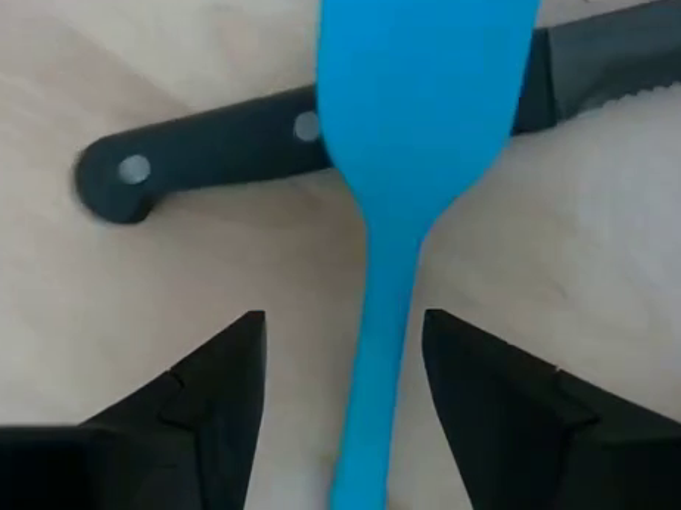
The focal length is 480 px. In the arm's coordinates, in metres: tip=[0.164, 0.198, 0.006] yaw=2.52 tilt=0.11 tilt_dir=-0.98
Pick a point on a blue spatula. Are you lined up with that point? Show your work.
Blue spatula: at (389, 201)
Going straight down, the gripper lands at: (344, 287)
Offset right in the picture ≈ 0.010 m
Offset up in the picture ≈ 0.028 m
Picture right, in the arm's axes = (cos(yaw), sin(yaw)) = (cos(2.52), sin(2.52)) = (-0.813, 0.582)
Picture up, in the arm's axes = (-sin(yaw), cos(yaw)) = (-0.582, -0.813)
Move = offset right × picture right + offset up × picture up = 0.010 × (-0.813, 0.582) + 0.028 × (-0.582, -0.813) = (-0.024, -0.017) m
New position = tip + move = (0.164, 0.198) + (-0.024, -0.017) = (0.140, 0.181) m
Distance to move = √((-0.024)² + (-0.017)²) = 0.029 m
Lined up (within 0.02 m)? 0.029 ≥ 0.02, so no
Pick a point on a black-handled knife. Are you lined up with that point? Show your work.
Black-handled knife: at (214, 142)
Going straight down, the gripper lands at: (344, 287)
Offset right in the picture ≈ -0.031 m
Offset up in the picture ≈ 0.040 m
Picture right, in the arm's axes = (cos(yaw), sin(yaw)) = (cos(2.52), sin(2.52)) = (-0.813, 0.582)
Picture up, in the arm's axes = (-sin(yaw), cos(yaw)) = (-0.582, -0.813)
Move = offset right × picture right + offset up × picture up = -0.031 × (-0.813, 0.582) + 0.040 × (-0.582, -0.813) = (0.002, -0.051) m
New position = tip + move = (0.164, 0.198) + (0.002, -0.051) = (0.166, 0.147) m
Distance to move = √(0.002² + (-0.051)²) = 0.051 m
Lined up (within 0.02 m)? 0.051 ≥ 0.02, so no
